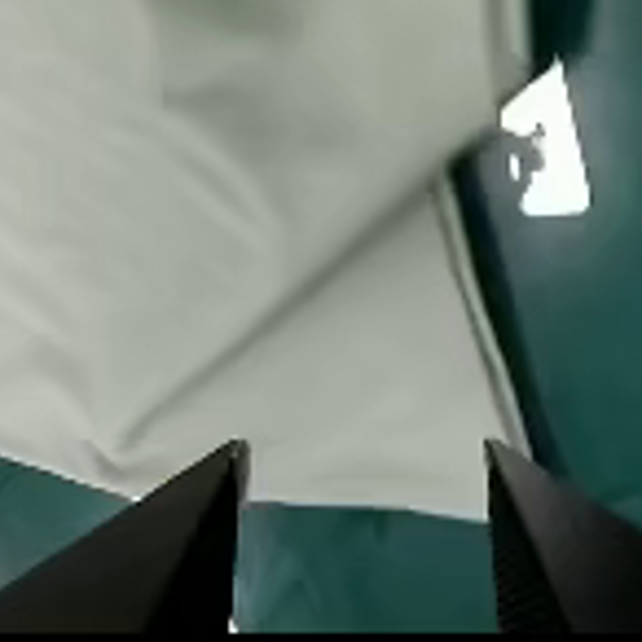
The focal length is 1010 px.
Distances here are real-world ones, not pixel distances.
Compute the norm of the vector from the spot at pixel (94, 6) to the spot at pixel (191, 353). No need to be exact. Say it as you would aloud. Eleven centimetres
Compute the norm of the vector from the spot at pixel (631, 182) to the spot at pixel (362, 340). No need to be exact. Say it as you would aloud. Nine centimetres
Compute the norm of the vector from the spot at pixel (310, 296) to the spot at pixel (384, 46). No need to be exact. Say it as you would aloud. Eight centimetres
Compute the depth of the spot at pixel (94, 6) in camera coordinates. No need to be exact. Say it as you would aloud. Twenty-six centimetres
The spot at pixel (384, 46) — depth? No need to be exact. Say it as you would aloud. Twenty-three centimetres
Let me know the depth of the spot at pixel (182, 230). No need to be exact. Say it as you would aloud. Twenty-nine centimetres
